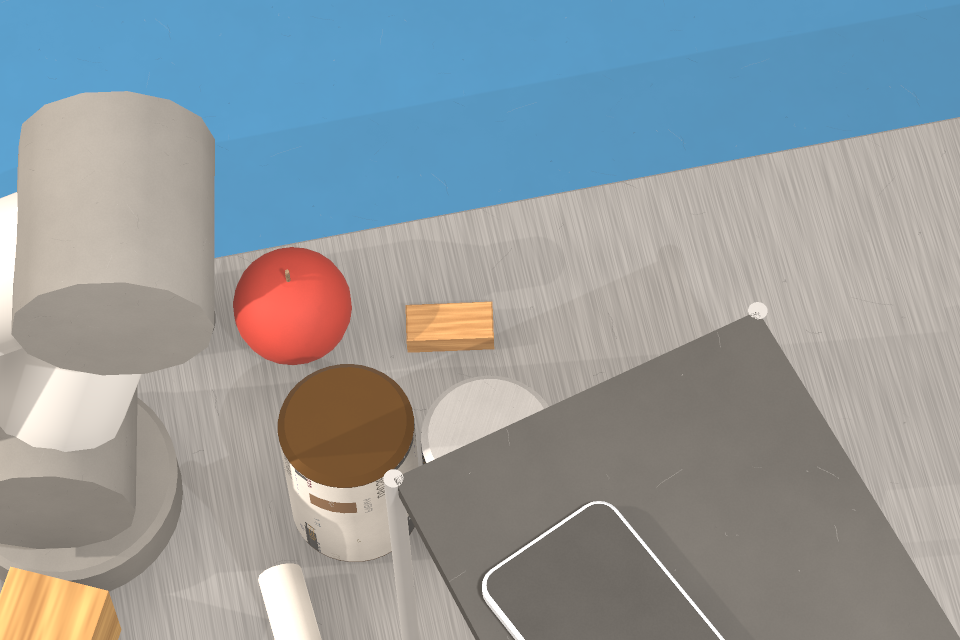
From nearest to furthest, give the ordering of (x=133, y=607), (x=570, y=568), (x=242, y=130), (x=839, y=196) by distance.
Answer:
(x=570, y=568) → (x=133, y=607) → (x=839, y=196) → (x=242, y=130)

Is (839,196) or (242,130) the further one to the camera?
(242,130)

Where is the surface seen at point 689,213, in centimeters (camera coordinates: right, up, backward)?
(12.6, 6.4, -178.1)

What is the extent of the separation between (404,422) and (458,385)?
3.7 centimetres

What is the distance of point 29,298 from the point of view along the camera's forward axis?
137.9cm

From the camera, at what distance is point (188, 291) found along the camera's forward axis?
4.544ft

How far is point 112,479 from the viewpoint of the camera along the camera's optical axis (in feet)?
5.150

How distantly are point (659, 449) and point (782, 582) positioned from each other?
0.281 feet

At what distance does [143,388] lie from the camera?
5.688 ft

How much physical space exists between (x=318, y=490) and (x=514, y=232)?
0.838 ft

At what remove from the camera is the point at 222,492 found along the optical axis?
1702mm

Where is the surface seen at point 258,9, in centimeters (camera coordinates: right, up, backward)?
(-20.5, 28.8, -274.9)

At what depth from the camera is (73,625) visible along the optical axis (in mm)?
1605

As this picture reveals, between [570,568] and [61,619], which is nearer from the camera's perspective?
[570,568]

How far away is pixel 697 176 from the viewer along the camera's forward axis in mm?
1793

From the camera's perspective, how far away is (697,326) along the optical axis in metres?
1.746

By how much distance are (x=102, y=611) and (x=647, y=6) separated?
126.9 centimetres
